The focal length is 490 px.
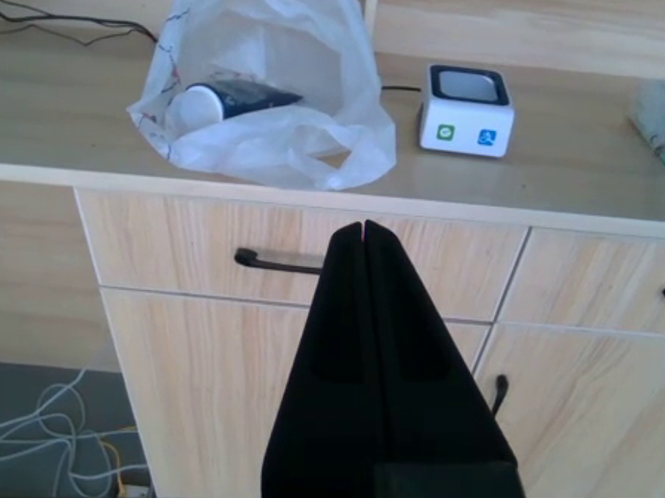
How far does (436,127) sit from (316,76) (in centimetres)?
19.6

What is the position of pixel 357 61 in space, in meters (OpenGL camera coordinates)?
(0.031, 0.204, -0.544)

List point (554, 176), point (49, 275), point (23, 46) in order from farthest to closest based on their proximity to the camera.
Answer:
point (49, 275) → point (23, 46) → point (554, 176)

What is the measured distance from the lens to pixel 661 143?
602mm

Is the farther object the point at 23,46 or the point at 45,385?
the point at 45,385

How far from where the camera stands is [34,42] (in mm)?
782

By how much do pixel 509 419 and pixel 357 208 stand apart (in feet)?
1.28

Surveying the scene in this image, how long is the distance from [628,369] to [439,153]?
34.8 cm

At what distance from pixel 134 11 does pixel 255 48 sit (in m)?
0.29

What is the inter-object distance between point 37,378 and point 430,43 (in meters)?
1.33

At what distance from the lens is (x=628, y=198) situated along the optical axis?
505 mm

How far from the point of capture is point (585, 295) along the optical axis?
0.53m

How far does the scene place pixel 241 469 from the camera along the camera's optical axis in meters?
0.76

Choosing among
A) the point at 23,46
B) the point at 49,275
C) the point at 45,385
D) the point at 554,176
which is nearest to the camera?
the point at 554,176

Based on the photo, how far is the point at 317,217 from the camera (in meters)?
0.49

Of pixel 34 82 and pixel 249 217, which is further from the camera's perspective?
pixel 34 82

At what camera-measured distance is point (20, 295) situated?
1252 mm

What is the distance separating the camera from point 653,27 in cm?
80.1

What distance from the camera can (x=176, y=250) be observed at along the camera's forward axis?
0.52 m

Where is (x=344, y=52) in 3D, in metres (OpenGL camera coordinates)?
(0.017, 0.224, -0.570)

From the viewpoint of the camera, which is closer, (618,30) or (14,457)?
(618,30)

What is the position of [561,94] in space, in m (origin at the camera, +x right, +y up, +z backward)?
(0.353, 0.235, -0.753)

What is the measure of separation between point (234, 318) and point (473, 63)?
59.8 cm
